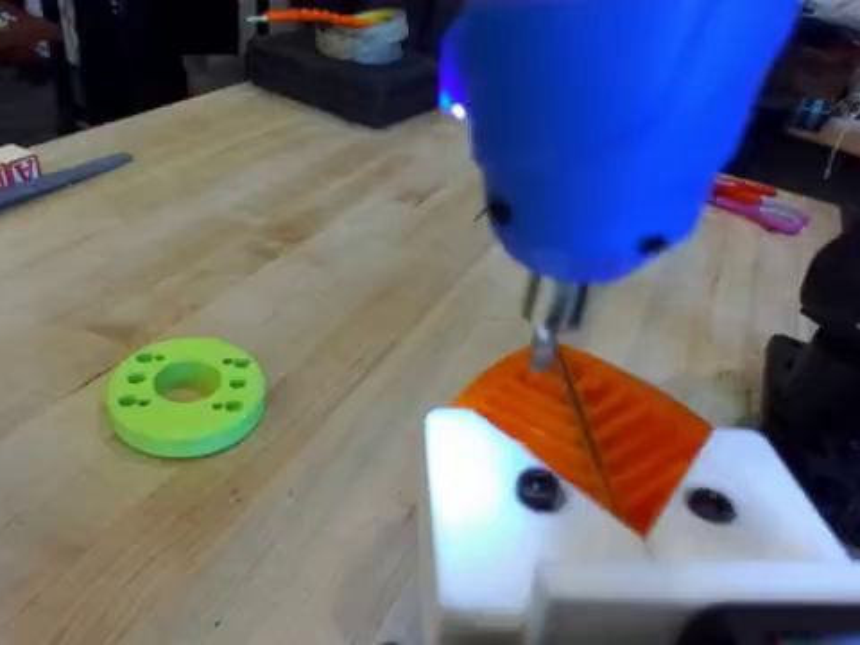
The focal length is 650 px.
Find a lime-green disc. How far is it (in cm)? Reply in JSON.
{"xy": [189, 384], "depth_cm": 40.1}
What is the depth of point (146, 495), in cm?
33.8
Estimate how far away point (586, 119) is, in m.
0.081
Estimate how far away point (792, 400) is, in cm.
41.6
